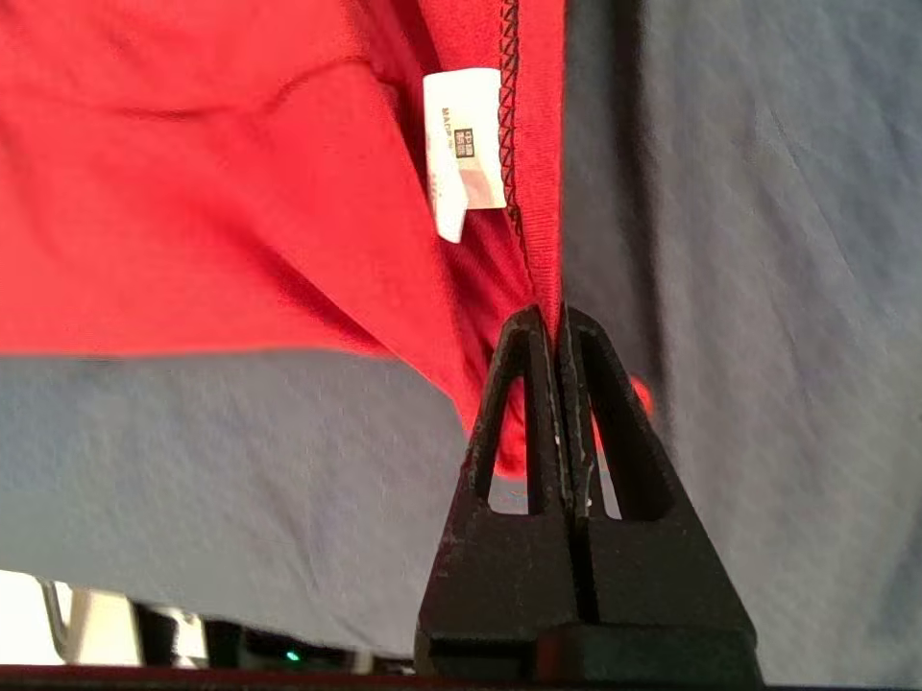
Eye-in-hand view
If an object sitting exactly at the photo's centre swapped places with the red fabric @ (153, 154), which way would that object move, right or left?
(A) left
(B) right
A
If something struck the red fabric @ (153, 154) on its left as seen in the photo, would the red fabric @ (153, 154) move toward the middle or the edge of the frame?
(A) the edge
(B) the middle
B
